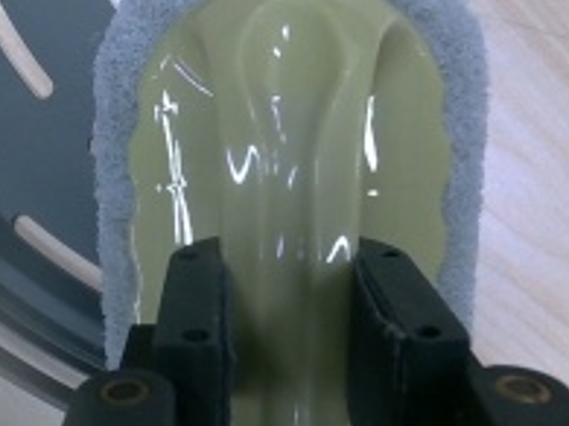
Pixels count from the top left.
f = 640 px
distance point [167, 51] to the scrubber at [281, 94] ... 1.2 inches
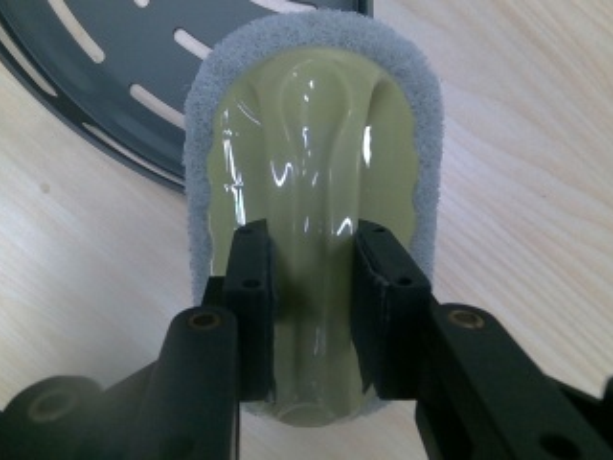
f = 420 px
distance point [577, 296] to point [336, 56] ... 9.9 inches
